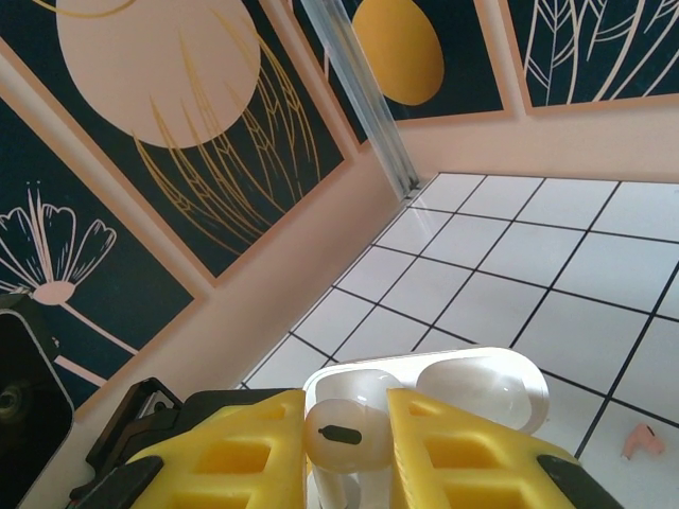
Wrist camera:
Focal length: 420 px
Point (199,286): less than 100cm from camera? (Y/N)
Y
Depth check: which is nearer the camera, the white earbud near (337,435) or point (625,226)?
The white earbud near (337,435)
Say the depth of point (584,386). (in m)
0.379m
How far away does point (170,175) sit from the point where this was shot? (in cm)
57.4cm
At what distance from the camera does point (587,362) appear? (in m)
0.393m
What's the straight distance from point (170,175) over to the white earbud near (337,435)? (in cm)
56.2cm
